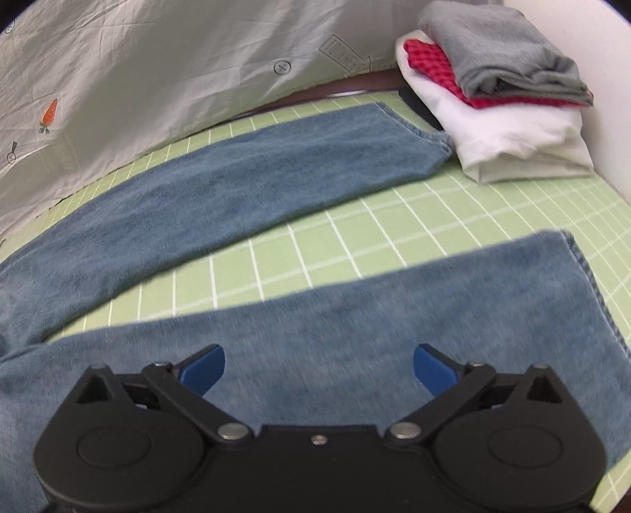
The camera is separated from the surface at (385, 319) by 0.193 meters.
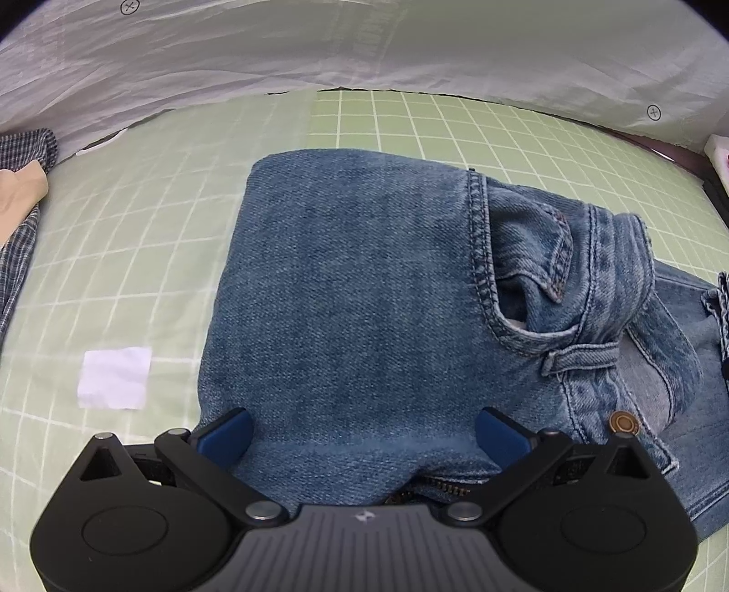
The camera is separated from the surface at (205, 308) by 0.189 meters.
